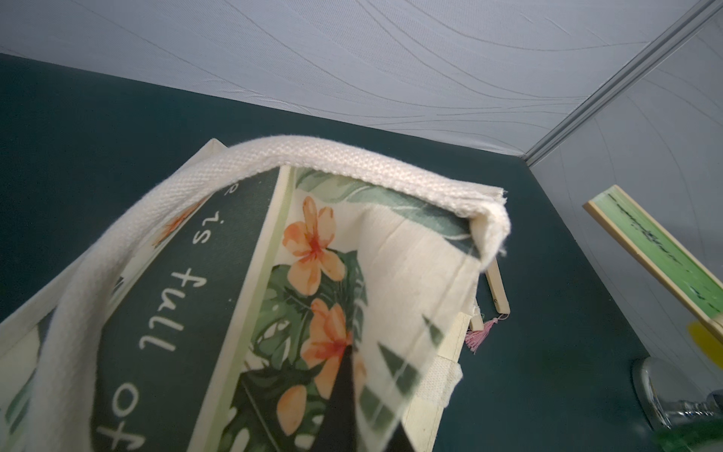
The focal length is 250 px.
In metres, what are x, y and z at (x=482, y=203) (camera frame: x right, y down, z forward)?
(0.041, -0.005, 0.083)

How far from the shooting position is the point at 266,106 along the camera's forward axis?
47.1 centimetres

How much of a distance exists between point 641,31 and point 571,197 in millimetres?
329

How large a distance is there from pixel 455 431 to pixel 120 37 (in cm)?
65.7

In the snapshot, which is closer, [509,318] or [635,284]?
[509,318]

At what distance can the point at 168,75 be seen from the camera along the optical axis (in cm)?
40.2

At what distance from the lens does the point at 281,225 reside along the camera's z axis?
114 millimetres

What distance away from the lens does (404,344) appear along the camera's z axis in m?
0.07

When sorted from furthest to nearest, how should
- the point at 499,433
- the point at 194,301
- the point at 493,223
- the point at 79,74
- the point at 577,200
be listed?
the point at 577,200 > the point at 79,74 > the point at 499,433 > the point at 194,301 > the point at 493,223

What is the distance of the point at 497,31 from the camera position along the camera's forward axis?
43.0cm

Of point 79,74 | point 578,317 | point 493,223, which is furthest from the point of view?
point 578,317

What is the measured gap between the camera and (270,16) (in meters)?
0.36

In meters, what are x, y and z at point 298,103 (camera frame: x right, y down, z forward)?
(-0.114, -0.207, 0.478)

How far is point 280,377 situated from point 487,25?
54.2 cm

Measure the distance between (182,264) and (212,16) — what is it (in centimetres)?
39.1

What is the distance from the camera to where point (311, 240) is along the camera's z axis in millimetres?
112

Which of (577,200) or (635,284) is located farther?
(577,200)

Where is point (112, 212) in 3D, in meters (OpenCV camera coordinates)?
(-0.281, -0.008, 0.288)

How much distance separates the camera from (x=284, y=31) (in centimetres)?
38.1

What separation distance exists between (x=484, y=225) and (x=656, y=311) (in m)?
0.73

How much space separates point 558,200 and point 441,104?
0.43 m

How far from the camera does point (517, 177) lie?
660 millimetres

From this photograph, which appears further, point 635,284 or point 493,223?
point 635,284
